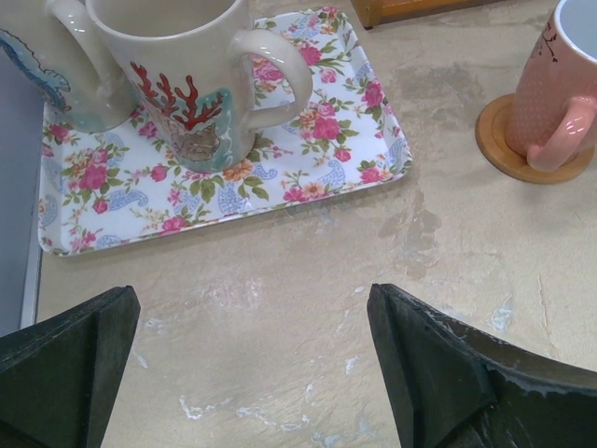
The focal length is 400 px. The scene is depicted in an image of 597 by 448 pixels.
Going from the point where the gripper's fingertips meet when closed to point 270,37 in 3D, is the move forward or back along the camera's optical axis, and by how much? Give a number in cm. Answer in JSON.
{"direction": "forward", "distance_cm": 7.5}

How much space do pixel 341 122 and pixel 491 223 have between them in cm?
14.5

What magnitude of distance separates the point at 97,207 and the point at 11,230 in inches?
3.66

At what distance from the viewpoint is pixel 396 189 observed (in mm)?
325

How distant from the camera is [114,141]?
34.6cm

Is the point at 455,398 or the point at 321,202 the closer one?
the point at 455,398

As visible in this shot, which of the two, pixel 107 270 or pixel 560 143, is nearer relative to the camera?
pixel 560 143

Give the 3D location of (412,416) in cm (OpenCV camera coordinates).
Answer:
(3.1, 5.2, 11.0)

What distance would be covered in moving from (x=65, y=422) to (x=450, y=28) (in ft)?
1.466

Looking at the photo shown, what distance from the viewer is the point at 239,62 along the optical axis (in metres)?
0.239

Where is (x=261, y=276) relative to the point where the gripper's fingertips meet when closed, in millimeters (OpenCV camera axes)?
(-11, 12, 146)

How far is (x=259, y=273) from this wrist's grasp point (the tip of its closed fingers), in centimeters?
14.8

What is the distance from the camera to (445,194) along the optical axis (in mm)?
322

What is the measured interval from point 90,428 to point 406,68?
37.8cm

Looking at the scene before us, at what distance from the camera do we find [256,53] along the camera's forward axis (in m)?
0.224

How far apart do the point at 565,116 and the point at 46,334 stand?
286 mm

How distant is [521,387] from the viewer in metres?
0.063

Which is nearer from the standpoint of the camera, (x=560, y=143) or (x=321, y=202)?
(x=560, y=143)

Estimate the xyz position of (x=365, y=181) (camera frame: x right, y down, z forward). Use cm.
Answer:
(5.3, -3.4, 32.5)

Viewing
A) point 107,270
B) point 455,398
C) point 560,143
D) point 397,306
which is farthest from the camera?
point 107,270

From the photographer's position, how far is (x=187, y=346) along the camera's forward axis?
0.271m

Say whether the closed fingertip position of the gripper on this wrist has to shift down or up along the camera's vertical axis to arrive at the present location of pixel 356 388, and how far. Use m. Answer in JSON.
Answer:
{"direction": "down", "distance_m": 0.079}

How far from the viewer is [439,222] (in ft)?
1.020

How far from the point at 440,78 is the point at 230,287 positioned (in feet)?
0.882

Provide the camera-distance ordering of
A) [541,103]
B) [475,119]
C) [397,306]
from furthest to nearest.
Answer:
[475,119]
[541,103]
[397,306]

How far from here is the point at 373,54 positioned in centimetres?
39.3

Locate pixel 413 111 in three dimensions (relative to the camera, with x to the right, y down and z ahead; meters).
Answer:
(0.101, -0.099, 0.360)
